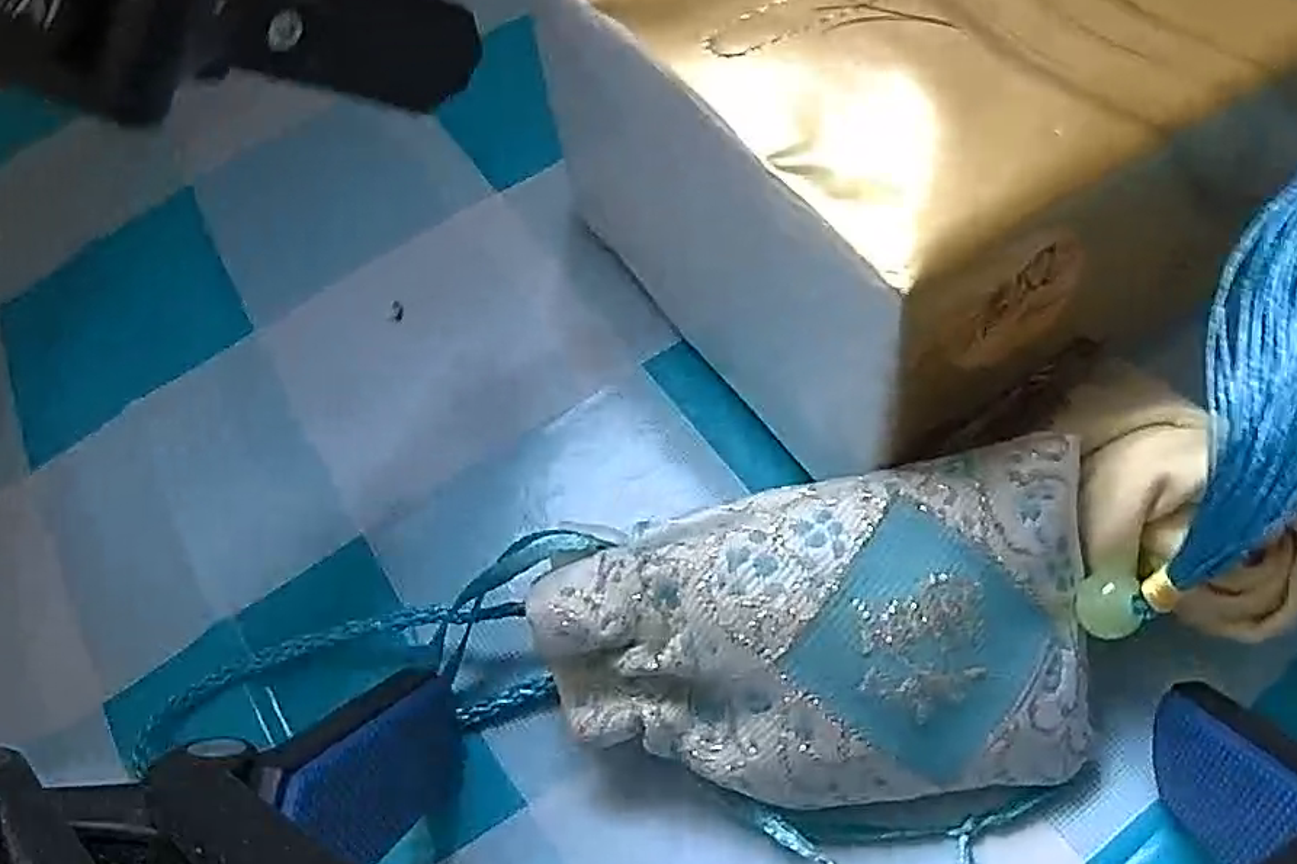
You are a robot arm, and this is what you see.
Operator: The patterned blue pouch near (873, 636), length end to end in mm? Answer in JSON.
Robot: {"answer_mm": 70}
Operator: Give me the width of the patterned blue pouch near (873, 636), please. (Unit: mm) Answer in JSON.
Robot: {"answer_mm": 43}
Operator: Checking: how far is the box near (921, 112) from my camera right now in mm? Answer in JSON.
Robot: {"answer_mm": 138}
